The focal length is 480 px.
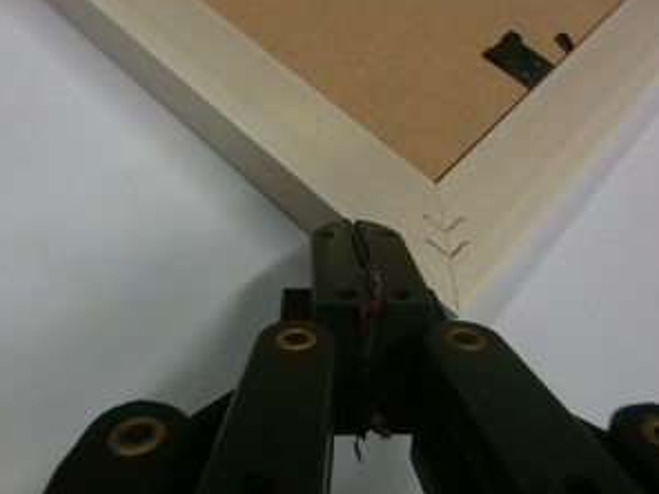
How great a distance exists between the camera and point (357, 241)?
10.0 centimetres

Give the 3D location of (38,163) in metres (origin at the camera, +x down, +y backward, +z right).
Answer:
(-0.024, -0.135, -0.084)

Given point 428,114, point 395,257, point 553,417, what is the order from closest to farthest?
point 553,417 → point 395,257 → point 428,114

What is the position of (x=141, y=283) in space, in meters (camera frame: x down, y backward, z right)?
(0.010, -0.124, -0.049)

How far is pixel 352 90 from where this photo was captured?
17.2 cm

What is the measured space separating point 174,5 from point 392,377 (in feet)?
0.474

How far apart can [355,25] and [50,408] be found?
164 millimetres

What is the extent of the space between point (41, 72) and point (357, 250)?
0.123 metres

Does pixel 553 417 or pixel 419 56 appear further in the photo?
pixel 419 56

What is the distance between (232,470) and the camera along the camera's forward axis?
0.164 feet

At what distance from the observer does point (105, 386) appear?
114 millimetres

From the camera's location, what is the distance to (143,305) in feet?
0.409

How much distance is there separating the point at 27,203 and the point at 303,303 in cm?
9.3

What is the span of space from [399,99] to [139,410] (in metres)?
0.145

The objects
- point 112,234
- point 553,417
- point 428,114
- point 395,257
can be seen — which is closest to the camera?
point 553,417

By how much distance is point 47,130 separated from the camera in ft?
0.450

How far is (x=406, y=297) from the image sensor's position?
3.21 inches

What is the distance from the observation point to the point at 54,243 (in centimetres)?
12.7

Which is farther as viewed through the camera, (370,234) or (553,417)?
(370,234)

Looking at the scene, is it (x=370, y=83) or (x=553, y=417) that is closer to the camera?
(x=553, y=417)

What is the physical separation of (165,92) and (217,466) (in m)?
0.122

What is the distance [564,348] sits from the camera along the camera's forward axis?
156 millimetres

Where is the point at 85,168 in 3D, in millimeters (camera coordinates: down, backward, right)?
(-21, -127, -66)
